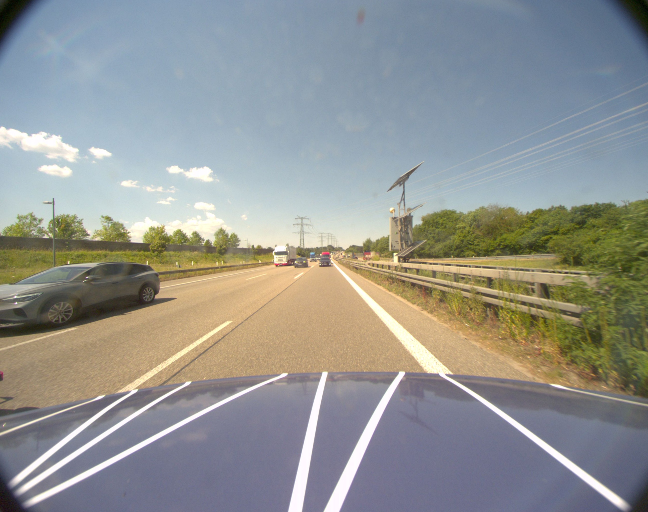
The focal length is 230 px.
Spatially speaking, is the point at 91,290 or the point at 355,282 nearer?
the point at 91,290

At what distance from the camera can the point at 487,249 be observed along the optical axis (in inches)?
2322

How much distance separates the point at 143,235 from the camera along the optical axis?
2821 inches

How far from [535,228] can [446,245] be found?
27.6 metres

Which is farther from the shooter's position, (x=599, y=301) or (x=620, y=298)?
(x=599, y=301)

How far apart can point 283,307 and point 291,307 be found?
0.26 metres

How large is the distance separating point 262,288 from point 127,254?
41893 millimetres

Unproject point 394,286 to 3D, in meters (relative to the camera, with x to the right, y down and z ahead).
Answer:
(3.28, 1.30, 10.77)

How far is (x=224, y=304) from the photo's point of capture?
27.7ft

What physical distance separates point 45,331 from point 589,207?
65.8 meters

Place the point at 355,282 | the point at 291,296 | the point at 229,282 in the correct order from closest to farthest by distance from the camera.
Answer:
the point at 291,296, the point at 355,282, the point at 229,282

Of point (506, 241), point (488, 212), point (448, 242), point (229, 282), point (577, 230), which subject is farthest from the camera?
point (448, 242)

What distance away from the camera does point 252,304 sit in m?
8.40

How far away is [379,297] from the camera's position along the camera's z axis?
8953 mm

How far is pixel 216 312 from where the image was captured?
295 inches

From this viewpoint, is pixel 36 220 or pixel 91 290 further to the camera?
pixel 36 220

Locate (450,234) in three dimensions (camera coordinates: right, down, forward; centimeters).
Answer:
(4347, -823, 7923)

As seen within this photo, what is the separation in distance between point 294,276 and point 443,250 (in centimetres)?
6892

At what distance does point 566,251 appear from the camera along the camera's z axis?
2467 cm

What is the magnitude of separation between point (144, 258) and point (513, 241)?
75412mm

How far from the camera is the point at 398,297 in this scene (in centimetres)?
862

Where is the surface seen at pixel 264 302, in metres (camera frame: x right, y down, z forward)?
(-2.30, 1.68, 8.69)

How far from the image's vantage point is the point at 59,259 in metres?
30.4
